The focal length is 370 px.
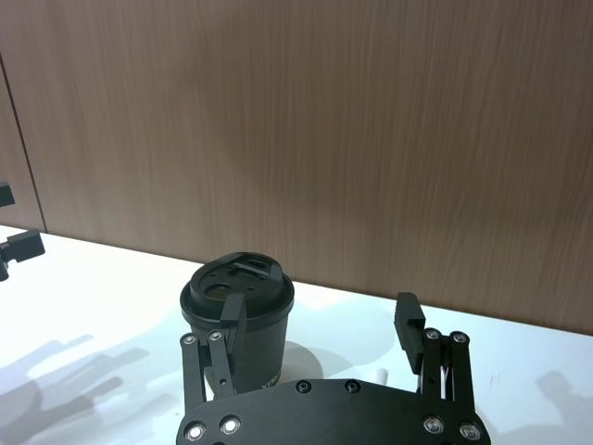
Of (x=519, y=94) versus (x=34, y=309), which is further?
(x=34, y=309)

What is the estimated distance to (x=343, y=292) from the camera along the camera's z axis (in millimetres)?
456

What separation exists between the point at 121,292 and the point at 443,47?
44.5cm

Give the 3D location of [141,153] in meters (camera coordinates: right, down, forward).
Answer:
(-0.212, -0.094, 0.490)

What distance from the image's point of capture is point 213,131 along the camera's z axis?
44.2cm

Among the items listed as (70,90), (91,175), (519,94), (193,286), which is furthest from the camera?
(91,175)

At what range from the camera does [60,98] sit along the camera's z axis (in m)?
0.496

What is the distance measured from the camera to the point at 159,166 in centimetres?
48.9

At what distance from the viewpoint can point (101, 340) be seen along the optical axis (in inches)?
14.45

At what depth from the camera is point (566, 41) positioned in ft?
0.990

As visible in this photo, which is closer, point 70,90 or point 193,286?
point 193,286

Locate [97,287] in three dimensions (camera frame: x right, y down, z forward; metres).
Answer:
(-0.254, 0.082, 0.458)

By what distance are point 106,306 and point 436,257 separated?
0.384 m

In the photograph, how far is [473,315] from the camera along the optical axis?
1.349 feet

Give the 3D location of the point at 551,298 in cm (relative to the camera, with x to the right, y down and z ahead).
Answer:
(26.9, 8.0, 38.3)

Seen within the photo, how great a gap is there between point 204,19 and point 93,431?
40.2cm

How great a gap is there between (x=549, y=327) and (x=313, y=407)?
39.9 centimetres

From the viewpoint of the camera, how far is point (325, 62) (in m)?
0.371

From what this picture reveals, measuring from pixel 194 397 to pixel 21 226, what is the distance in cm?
66.2

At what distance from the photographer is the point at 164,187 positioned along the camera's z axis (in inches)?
19.66

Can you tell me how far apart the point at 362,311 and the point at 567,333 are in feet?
0.710

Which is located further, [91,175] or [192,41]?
[91,175]

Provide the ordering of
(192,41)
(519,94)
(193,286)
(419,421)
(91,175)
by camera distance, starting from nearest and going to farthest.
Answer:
(419,421) → (193,286) → (519,94) → (192,41) → (91,175)
